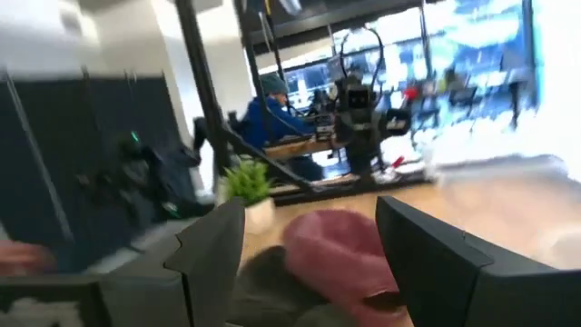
closest between the point at (87, 264) and the point at (98, 21):
the point at (87, 264)
dist the point at (429, 225) to the point at (324, 229):
0.4 m
the point at (299, 14) depth value:
4.4 m
line length the point at (369, 294) to the point at (134, 30):
4.1 m
the point at (324, 229) z distance from camera:
0.4 m
sensor-to-point at (369, 294) distance:
0.3 m
the point at (134, 30) distance to camera:
3.5 m
